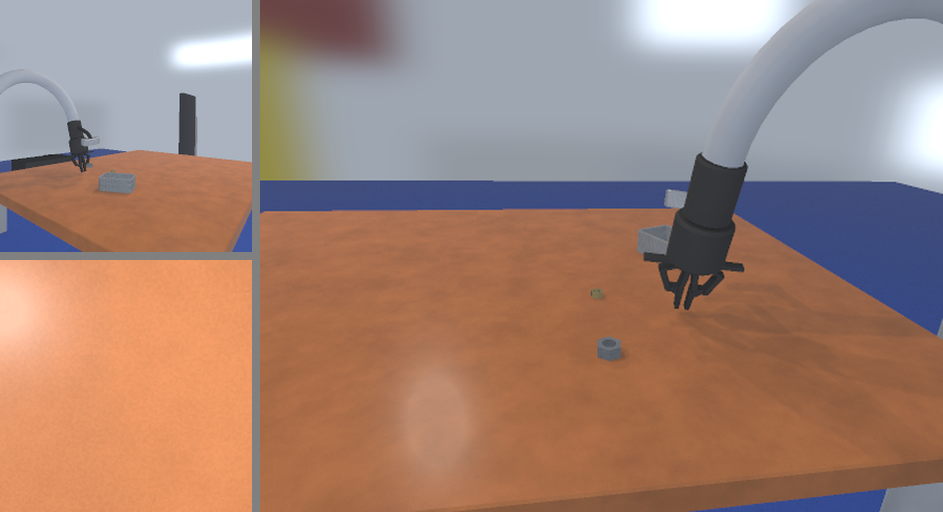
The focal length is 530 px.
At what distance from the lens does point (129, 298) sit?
4.87 inches

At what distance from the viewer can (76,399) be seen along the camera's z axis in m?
0.128

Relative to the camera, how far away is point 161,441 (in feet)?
0.411

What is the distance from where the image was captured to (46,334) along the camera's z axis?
128 mm

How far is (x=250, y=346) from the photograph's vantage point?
4.72 inches

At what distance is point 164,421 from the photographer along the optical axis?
0.410ft

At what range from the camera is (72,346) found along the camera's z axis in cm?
12.7

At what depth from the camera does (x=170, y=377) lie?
0.124m
